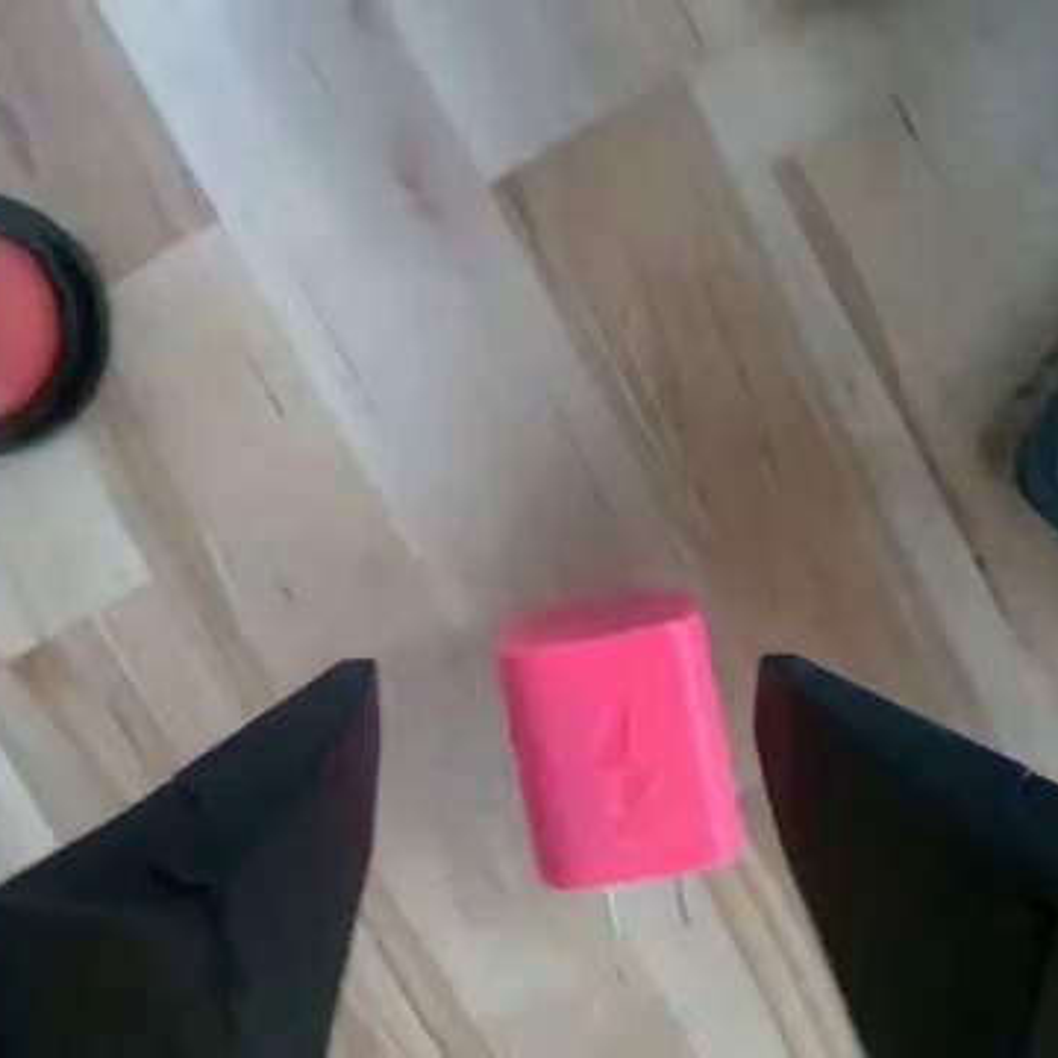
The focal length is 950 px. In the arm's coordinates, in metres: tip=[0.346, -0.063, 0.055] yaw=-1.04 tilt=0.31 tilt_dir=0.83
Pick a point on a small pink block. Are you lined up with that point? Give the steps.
Small pink block: at (624, 739)
Where the gripper would land: (588, 636)
Offset right in the picture ~ 0.005 m
Offset up in the picture ~ -0.016 m
Picture right, in the arm's axes = (cos(yaw), sin(yaw)) = (cos(-1.04), sin(-1.04)) = (0.506, -0.862)
Picture up, in the arm's axes = (-sin(yaw), cos(yaw)) = (0.862, 0.506)
Move = offset right * picture right + offset up * picture up = 0.005 * (0.506, -0.862) + (-0.016) * (0.862, 0.506) = (-0.011, -0.012) m
Goal = tip + move = (0.346, -0.063) + (-0.011, -0.012) = (0.335, -0.075) m
Distance to move = sqrt((-0.011)**2 + (-0.012)**2) = 0.016 m
Lined up (within 0.02 m)? 0.016 < 0.02, so yes
